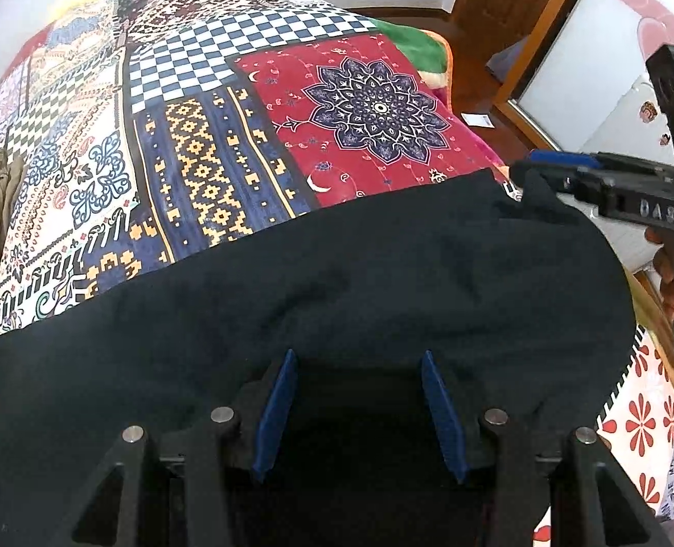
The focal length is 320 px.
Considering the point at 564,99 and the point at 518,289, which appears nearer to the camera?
the point at 518,289

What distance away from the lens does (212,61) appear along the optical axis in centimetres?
20.9

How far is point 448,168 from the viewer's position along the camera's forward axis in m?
0.21

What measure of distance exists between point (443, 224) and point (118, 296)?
0.585ft

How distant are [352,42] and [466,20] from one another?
1.97 metres

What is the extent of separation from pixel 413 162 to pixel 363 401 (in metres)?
0.17

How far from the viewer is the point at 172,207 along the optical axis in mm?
159

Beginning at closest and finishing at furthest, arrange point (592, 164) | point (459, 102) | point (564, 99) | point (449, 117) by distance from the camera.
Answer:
point (592, 164) < point (449, 117) < point (564, 99) < point (459, 102)

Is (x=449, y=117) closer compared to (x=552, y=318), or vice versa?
(x=552, y=318)

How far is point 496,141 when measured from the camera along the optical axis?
1.01m

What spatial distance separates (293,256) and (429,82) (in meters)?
0.25

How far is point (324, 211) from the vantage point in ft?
0.54

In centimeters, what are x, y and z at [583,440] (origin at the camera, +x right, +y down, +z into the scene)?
(6.4, 4.4, 5.5)

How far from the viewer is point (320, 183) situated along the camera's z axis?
0.18m

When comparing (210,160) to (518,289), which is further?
(210,160)

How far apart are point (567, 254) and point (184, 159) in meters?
0.24

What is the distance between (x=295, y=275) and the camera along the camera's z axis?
0.14 metres

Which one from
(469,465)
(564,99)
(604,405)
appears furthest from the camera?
(564,99)

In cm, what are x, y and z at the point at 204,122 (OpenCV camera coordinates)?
(-8.9, -9.9, 17.8)

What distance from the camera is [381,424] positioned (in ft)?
0.38

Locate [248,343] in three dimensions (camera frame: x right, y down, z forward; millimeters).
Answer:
(-38, 30, 129)

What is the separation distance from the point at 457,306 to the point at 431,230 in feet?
0.15

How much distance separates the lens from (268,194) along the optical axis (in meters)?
0.17
